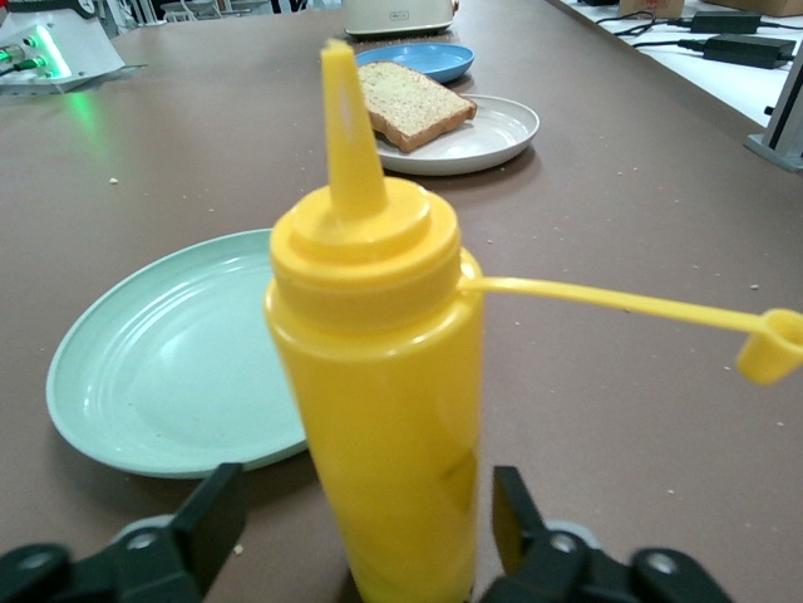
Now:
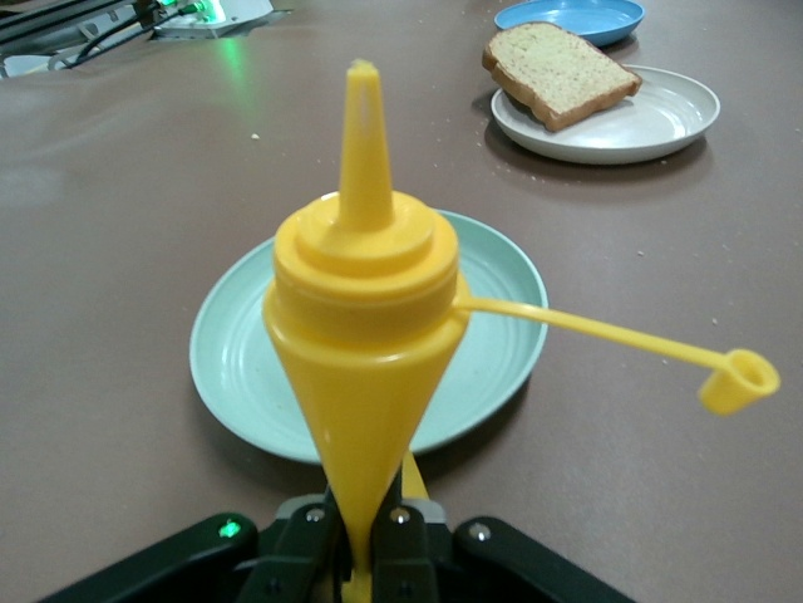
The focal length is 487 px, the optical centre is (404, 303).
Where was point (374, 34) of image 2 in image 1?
[233, 83]
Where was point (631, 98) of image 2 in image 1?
[471, 121]
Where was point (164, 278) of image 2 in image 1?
[16, 323]
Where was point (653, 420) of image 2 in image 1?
[512, 370]
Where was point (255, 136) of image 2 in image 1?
[113, 180]
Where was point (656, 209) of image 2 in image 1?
[500, 205]
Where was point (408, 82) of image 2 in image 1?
[270, 122]
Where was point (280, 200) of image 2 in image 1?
[145, 236]
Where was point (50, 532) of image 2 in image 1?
out of view
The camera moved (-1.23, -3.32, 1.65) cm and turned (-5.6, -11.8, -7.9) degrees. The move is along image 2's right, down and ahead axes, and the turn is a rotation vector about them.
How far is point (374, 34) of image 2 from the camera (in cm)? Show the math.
Same point in image 1: (233, 83)
Lens distortion: small
Corrected for the turn = (233, 83) rotated by (5.6, 11.8, 7.9) degrees = (368, 19)
Disparity in y = 19 - 34 = -15 px
Pixels from centre = 19 - 303 = -284 px
Depth = (focal length * move down - pixels from centre * move ahead) / disparity = (487 * (-3.32) - (-284) * 1.65) / (-15) = (-1616.84 - (-468.6)) / (-15) = -1148.24 / (-15) = 76.5 cm
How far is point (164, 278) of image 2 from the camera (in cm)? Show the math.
Same point in image 1: (16, 323)
Lens distortion: small
Corrected for the turn = (16, 323) rotated by (5.6, 11.8, 7.9) degrees = (161, 235)
Disparity in y = 235 - 278 = -43 px
Pixels from centre = 235 - 303 = -68 px
Depth = (focal length * move down - pixels from centre * move ahead) / disparity = (487 * (-3.32) - (-68) * 1.65) / (-43) = (-1616.84 - (-112.2)) / (-43) = -1504.64 / (-43) = 35.0 cm
